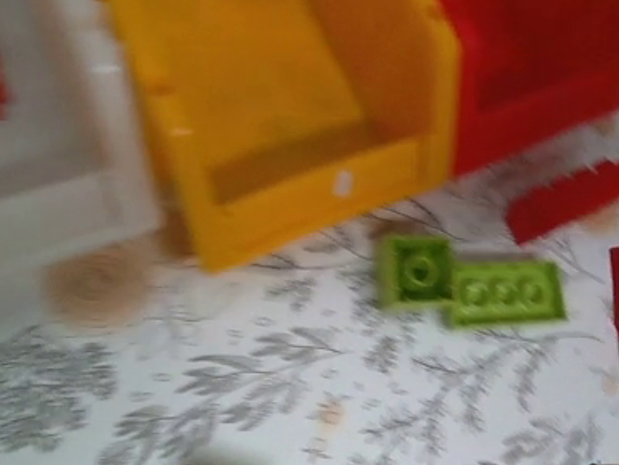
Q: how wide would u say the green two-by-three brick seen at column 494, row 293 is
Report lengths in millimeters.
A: 30 mm
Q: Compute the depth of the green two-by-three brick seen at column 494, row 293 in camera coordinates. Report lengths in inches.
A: 12.0 in
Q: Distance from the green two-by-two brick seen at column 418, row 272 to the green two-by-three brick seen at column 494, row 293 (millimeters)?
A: 43 mm
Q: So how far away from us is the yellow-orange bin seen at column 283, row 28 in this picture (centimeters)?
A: 30.9 cm
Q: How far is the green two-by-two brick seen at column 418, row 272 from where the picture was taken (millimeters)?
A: 287 mm
